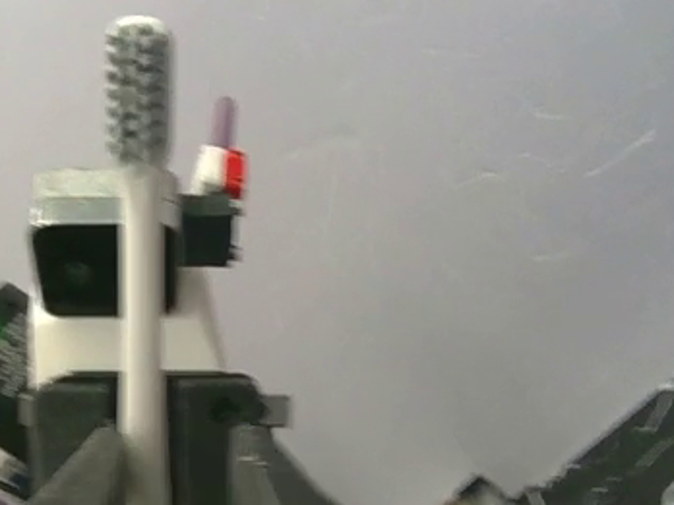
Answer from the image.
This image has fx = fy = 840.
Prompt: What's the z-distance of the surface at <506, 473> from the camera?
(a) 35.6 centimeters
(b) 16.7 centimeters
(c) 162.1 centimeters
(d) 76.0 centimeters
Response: (d) 76.0 centimeters

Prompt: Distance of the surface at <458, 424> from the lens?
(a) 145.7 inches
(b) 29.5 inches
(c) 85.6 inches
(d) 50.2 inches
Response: (b) 29.5 inches

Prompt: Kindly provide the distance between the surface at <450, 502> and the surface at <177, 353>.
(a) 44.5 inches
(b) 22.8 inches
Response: (b) 22.8 inches

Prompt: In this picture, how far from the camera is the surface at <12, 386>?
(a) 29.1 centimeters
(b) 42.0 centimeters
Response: (a) 29.1 centimeters

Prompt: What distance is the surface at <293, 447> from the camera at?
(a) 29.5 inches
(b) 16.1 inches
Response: (a) 29.5 inches

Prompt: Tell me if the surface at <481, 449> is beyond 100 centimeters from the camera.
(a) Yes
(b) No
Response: (b) No

